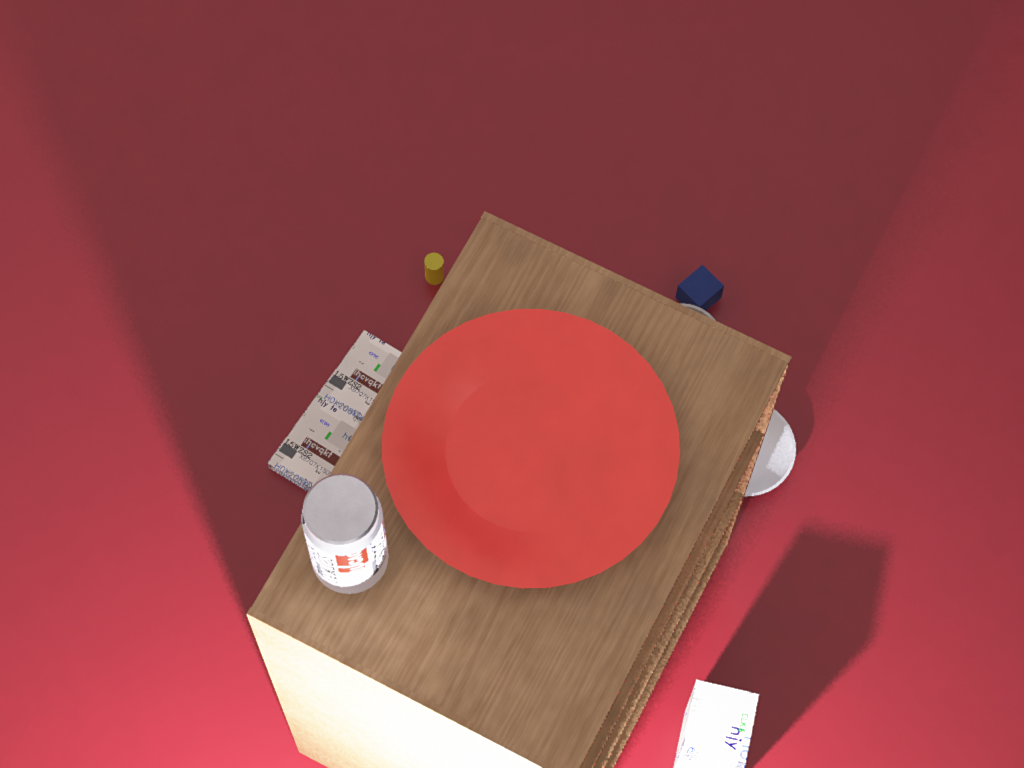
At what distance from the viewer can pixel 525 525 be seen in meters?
1.747

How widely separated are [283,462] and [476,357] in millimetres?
561

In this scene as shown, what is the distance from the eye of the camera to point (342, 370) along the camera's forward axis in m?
2.343

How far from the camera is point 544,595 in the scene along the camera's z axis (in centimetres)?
172.9

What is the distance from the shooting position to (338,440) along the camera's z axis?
91.02 inches

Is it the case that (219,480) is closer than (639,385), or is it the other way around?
(639,385)

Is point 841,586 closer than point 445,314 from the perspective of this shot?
No

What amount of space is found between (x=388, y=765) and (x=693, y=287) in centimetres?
66.8

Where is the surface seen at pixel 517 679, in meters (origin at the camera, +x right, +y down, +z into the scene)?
(0.004, 0.236, 1.703)

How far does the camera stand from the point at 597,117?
248.2 centimetres

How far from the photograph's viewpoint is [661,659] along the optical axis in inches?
87.92

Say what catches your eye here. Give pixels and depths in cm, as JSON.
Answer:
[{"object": "jar", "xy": [345, 533], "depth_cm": 161.2}, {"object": "block", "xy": [700, 289], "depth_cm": 236.4}]

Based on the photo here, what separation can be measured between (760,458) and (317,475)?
481 mm

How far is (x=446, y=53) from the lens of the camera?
2512 mm

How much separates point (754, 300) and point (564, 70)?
1.190 feet

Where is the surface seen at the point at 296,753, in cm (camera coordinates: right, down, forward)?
(-22.2, 38.1, 219.8)

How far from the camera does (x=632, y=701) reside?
2.043 metres

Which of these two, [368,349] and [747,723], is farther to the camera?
[368,349]
